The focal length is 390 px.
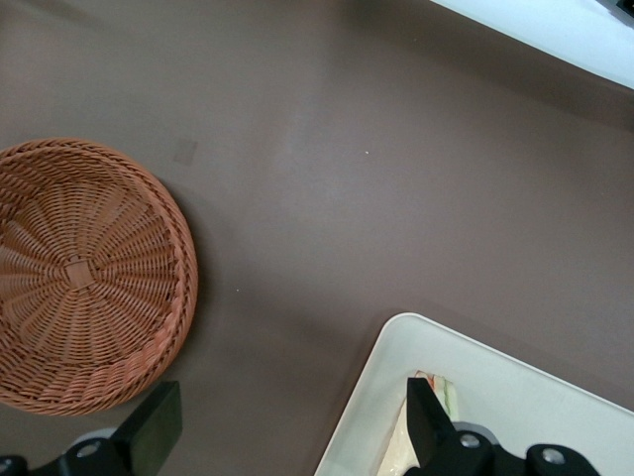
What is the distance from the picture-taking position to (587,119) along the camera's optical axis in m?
0.454

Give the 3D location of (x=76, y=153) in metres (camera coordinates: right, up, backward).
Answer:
(-0.256, 0.095, -0.402)

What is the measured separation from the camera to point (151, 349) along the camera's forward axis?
1.403ft

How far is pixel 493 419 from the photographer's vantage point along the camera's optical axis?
17.84 inches

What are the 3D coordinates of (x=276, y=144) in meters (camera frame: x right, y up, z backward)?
(-0.051, 0.118, -0.457)

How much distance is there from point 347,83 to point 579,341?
0.412 m

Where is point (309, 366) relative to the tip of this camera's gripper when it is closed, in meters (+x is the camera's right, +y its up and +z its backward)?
(0.000, -0.094, -0.294)

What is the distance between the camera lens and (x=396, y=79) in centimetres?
45.6

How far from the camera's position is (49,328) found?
17.57 inches

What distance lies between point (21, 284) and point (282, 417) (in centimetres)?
34.4

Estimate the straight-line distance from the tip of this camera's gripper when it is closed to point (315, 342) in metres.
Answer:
0.301

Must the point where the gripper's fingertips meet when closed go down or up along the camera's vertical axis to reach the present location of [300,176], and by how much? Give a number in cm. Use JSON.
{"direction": "up", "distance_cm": 13.3}

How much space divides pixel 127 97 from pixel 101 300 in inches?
9.59

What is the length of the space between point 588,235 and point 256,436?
46.4 centimetres

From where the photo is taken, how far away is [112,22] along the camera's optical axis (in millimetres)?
460

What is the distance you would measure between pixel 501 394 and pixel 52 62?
0.668 m

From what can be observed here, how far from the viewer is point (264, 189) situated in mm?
458

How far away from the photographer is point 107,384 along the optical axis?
16.52 inches

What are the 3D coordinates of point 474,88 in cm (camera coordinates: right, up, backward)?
(18.3, 18.5, -45.5)

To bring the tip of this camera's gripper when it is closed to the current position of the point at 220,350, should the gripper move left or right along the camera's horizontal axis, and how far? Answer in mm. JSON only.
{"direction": "left", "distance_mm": 107}

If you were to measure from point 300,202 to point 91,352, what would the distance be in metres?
0.301

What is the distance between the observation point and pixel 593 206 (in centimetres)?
45.3
